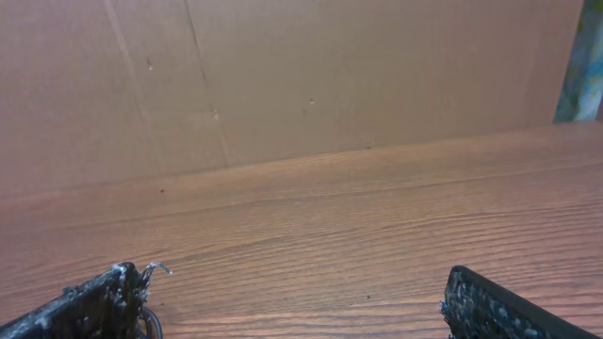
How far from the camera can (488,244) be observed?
0.34 meters

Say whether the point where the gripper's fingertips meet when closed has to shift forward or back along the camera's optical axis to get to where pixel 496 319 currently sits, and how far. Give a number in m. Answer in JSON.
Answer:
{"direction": "back", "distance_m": 0.023}

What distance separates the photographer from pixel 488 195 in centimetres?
42.1

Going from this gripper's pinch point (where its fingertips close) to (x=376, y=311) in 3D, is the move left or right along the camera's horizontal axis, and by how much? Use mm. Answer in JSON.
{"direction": "right", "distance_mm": 73}

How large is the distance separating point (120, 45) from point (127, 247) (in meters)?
0.36

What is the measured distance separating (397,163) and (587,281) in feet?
1.00

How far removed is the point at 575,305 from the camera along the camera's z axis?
26.2 centimetres

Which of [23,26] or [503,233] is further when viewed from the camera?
[23,26]

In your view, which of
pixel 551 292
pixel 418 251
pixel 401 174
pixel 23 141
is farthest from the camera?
pixel 23 141

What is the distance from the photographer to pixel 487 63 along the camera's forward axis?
1.814 ft

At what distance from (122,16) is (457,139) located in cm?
65.9

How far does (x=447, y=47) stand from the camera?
0.54 metres

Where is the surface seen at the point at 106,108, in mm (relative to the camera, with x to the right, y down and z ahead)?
(-380, -118, 602)

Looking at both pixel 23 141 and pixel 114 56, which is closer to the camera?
pixel 114 56

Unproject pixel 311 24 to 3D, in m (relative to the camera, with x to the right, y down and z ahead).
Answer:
(0.022, -0.250, 0.532)

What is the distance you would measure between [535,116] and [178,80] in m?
0.69

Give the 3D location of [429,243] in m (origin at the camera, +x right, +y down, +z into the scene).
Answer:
(0.152, 0.088, 0.355)

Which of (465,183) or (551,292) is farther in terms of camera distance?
(465,183)

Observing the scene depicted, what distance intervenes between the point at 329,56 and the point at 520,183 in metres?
0.36

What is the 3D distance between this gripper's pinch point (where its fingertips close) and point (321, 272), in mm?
260

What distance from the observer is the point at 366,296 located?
0.995 ft

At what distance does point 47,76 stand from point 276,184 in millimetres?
485

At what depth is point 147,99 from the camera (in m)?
0.59

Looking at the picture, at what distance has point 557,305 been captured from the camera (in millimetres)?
263

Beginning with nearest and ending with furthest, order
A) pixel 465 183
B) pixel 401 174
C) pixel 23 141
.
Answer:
pixel 465 183 → pixel 401 174 → pixel 23 141

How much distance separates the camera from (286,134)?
2.029 feet

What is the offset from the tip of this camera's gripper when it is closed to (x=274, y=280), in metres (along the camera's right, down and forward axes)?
(-0.027, 0.091, 0.246)
